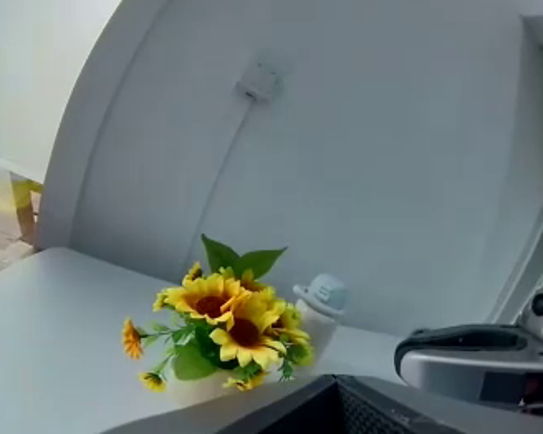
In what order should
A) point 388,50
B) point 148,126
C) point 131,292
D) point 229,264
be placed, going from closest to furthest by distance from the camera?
point 229,264 → point 131,292 → point 148,126 → point 388,50

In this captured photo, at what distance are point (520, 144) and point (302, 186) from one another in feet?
4.036

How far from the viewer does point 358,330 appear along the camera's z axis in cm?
66.5

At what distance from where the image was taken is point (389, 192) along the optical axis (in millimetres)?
752

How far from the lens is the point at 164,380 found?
0.784 ft

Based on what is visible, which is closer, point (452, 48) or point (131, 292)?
point (131, 292)

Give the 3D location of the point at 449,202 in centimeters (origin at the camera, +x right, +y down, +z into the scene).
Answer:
(69.6, -7.9, 83.9)

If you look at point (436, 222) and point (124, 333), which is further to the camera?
point (436, 222)

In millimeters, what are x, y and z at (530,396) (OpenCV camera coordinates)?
(141, 97, 68)

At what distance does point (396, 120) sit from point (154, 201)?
0.705m

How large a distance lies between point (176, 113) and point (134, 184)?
18.3cm

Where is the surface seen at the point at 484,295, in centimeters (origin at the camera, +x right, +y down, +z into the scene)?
(130.9, 45.7, 114.2)

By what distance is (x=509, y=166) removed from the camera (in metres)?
0.907

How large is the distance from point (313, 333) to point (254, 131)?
18.86 inches

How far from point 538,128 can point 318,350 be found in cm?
169.7

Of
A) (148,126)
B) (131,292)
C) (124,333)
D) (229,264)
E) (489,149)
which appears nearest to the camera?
(124,333)

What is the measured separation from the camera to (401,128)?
70.8 centimetres

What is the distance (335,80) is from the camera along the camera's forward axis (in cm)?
63.0

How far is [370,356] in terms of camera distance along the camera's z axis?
1.725 ft

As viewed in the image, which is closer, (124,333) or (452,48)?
(124,333)

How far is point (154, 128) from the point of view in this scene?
560 mm

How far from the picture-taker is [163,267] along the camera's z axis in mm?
626

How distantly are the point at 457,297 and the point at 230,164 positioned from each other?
4.146 feet
